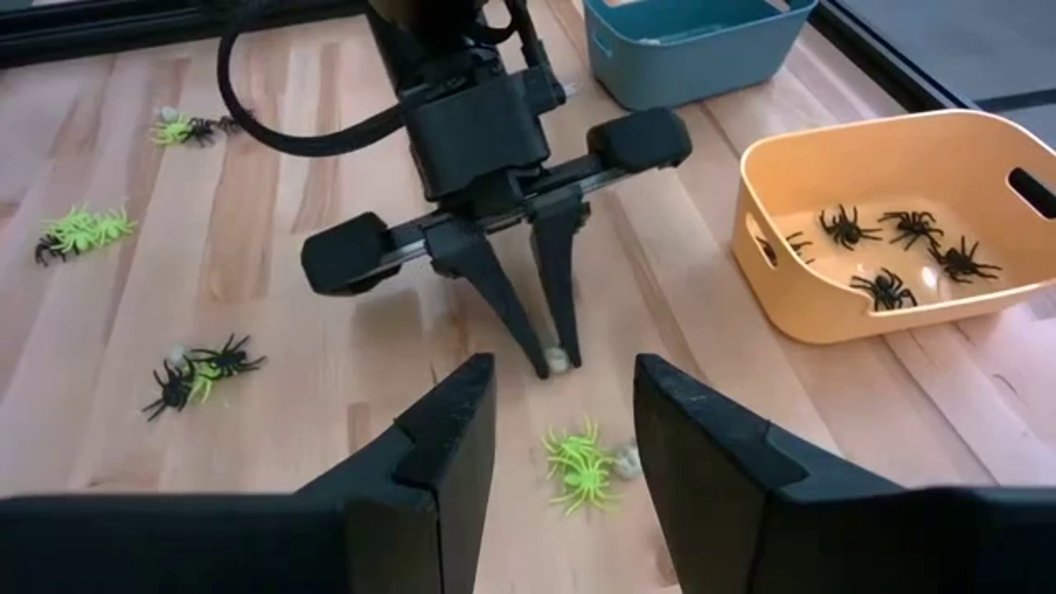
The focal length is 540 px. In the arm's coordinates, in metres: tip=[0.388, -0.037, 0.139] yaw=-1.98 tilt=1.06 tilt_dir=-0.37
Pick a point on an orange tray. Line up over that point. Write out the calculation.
Orange tray: at (893, 215)
Going straight down, the gripper lands at: (576, 561)
Error right in the image ~ 0.199 m
Error up in the image ~ 0.180 m
Image right, in the arm's axes = (cos(yaw), sin(yaw)) = (cos(-1.98), sin(-1.98)) = (-0.398, -0.917)
Image up, in the arm's axes = (-sin(yaw), cos(yaw)) = (0.917, -0.398)
Move = error right * image right + error up * image up = 0.199 * (-0.398, -0.917) + 0.180 * (0.917, -0.398) = (0.086, -0.254) m
Goal = tip + move = (0.388, -0.037) + (0.086, -0.254) = (0.474, -0.291) m
Distance to move = sqrt(0.086**2 + (-0.254)**2) = 0.268 m
Lined up already (within 0.02 m)? 0.268 >= 0.02, so no
